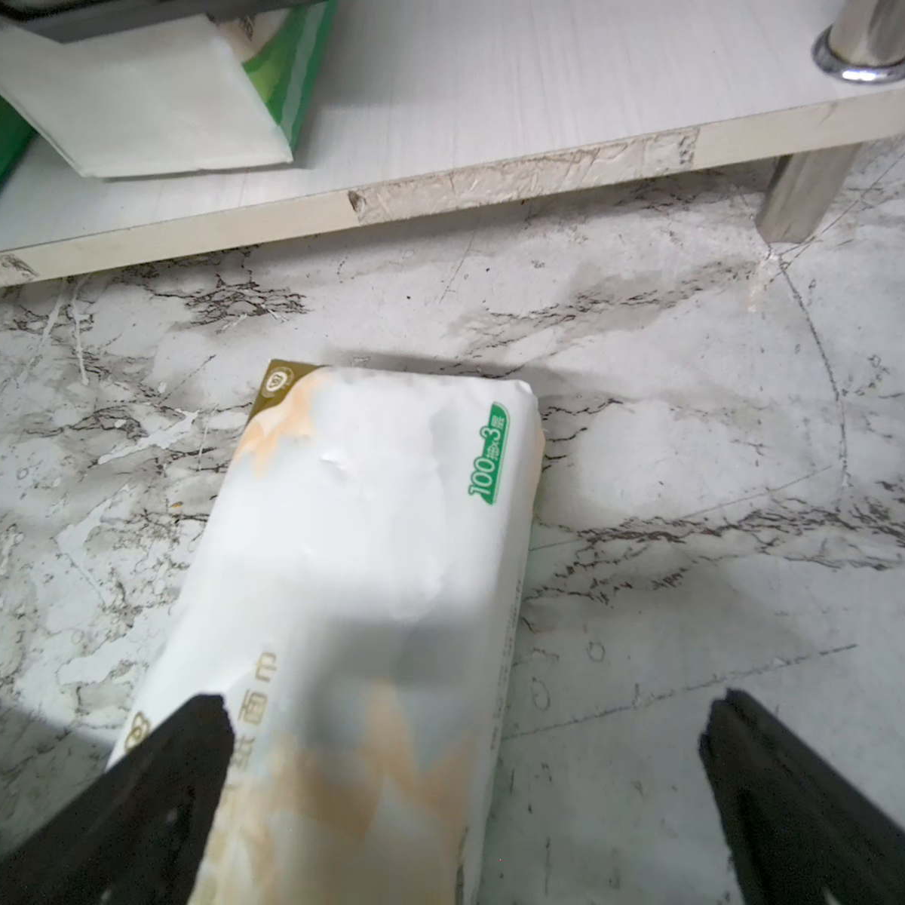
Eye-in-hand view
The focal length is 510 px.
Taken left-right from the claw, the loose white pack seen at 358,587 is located 3 centimetres to the left.
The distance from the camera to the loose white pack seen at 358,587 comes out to 13 centimetres.
